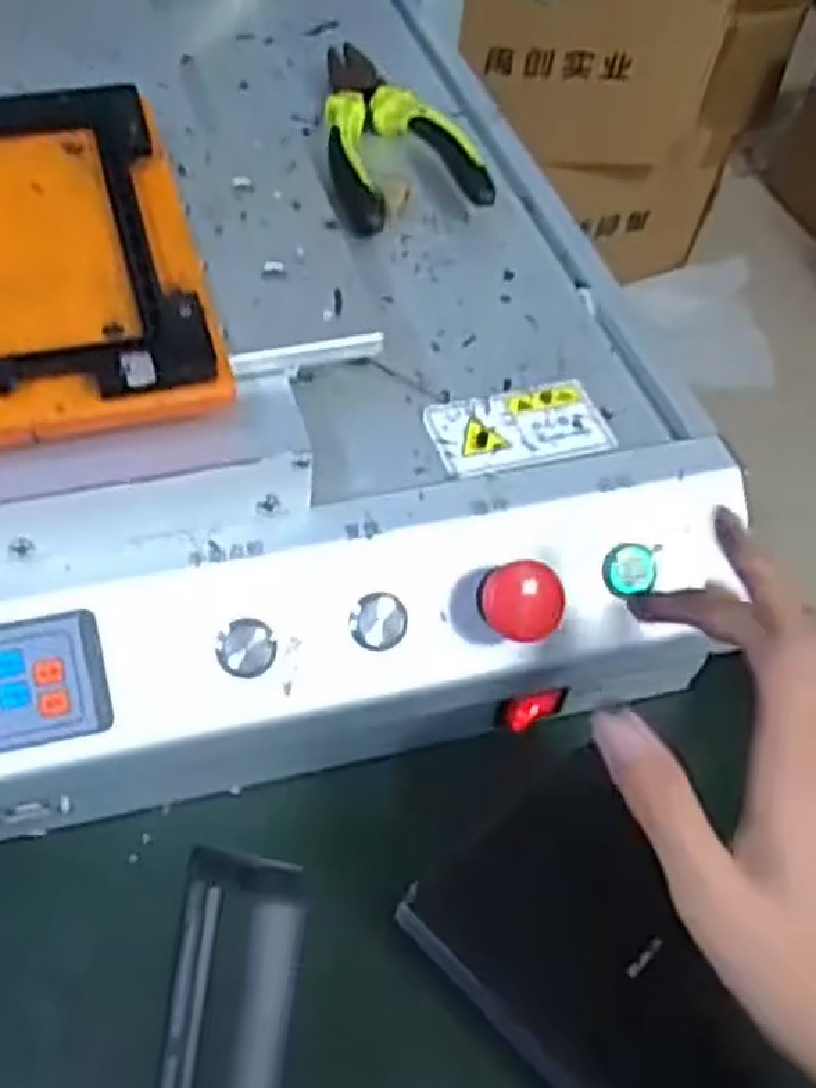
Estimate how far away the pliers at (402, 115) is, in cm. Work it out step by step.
Opposite edges: (358, 48), (359, 236)
Physical span parallel to the image plane ~ 9.5 cm
Span in pixels = sqrt((359 - 358)**2 + (236 - 48)**2) = 188 px
Focal length ~ 1070 px
Depth = focal length * physical span / span in pixels = 1070 * 9.5 / 188 = 54.1 cm
